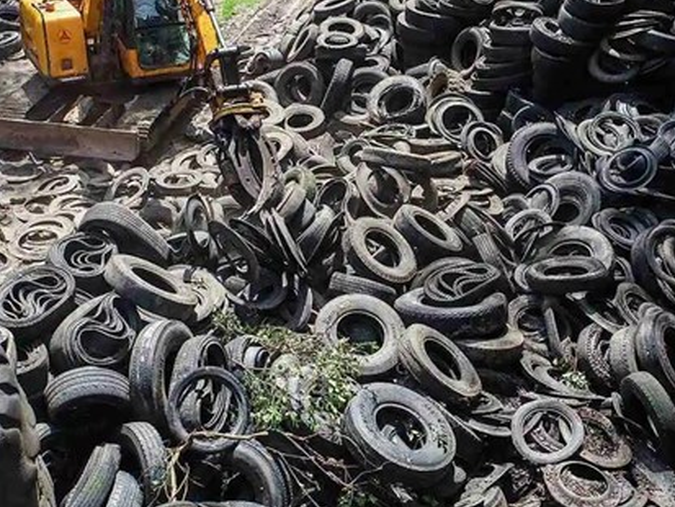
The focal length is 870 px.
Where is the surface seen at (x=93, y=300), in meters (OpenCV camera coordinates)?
(-1.76, 0.33, 6.35)

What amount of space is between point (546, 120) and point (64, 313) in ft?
18.6

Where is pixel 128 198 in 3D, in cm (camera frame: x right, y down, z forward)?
(-217, -58, 901)

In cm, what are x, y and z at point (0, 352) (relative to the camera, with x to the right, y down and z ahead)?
(-156, 45, 411)

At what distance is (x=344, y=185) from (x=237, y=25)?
6.57 metres

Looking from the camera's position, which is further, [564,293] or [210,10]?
[210,10]

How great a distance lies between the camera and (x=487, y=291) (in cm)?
680

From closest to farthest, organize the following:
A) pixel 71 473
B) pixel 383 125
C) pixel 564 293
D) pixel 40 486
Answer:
1. pixel 40 486
2. pixel 71 473
3. pixel 564 293
4. pixel 383 125

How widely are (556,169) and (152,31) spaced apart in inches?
194

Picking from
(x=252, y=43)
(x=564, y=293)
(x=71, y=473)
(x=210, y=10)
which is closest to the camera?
(x=71, y=473)

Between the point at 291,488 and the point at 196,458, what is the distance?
23.6 inches

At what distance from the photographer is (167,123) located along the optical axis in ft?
33.4

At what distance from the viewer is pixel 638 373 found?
613 cm

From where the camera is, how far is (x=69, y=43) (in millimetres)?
9948

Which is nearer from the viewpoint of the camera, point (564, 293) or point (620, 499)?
point (620, 499)

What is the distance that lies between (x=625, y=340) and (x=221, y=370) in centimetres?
292

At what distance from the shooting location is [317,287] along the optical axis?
23.6ft

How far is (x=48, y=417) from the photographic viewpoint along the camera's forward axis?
5.51 m

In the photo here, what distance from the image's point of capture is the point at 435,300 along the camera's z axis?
6.71 metres

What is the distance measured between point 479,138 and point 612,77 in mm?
1539

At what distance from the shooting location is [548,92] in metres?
9.67

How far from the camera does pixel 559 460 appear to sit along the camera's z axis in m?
5.84

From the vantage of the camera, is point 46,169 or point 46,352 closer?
point 46,352
